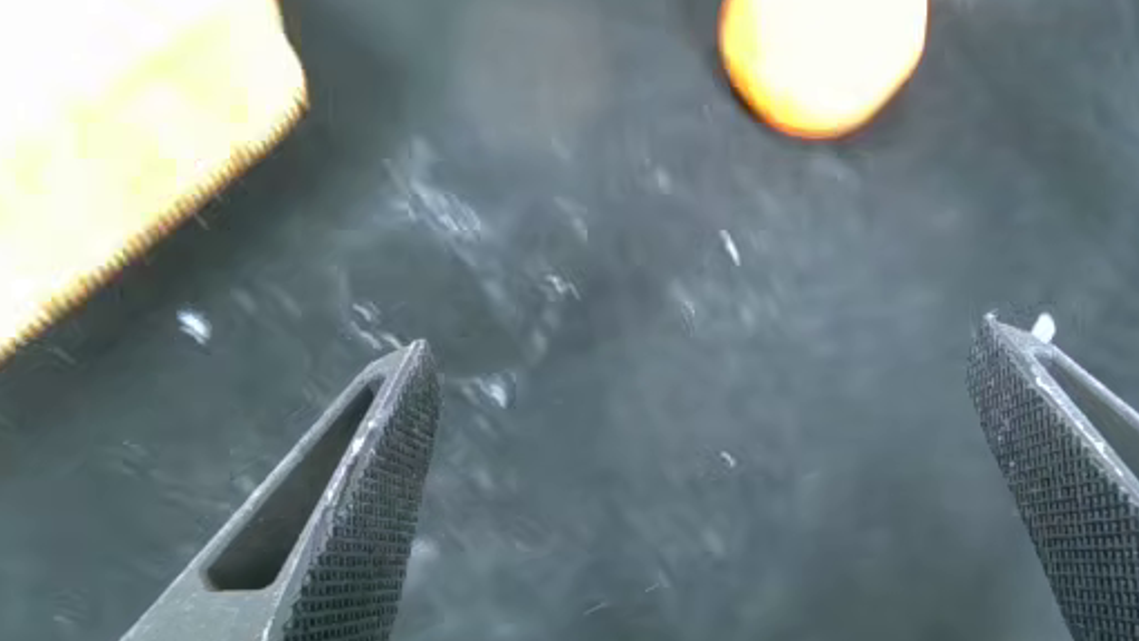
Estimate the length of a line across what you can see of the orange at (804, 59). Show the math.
Actual size ≈ 7.3 cm
Endpoints: (724, 59), (919, 59)
Size in the image = 919 − 724 = 195 px
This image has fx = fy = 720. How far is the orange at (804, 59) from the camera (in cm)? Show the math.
Depth = focal length × actual size / size in the image = 720 × 7.3 / 195 = 27.0 cm
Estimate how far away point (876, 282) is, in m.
0.292
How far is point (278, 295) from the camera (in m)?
0.225
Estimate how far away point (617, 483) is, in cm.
23.9
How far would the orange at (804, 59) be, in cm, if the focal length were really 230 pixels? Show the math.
Depth = focal length × actual size / size in the image = 230 × 7.3 / 195 = 8.6 cm
